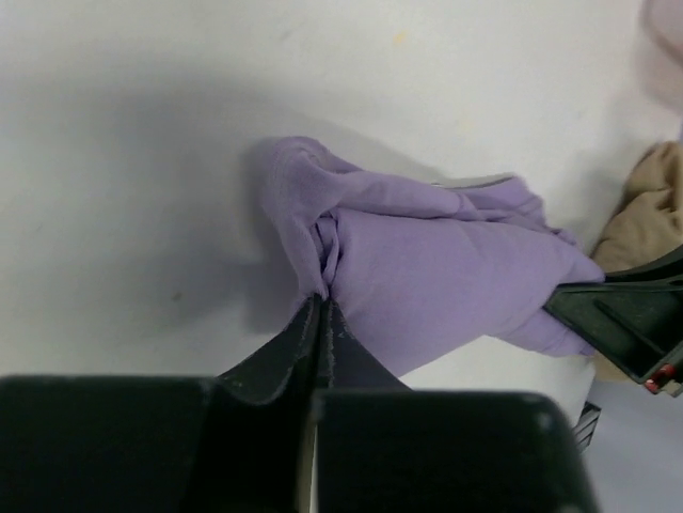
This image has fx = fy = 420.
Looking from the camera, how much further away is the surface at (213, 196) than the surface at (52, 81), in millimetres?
42

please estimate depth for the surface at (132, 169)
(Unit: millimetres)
142

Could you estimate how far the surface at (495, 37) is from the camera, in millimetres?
239

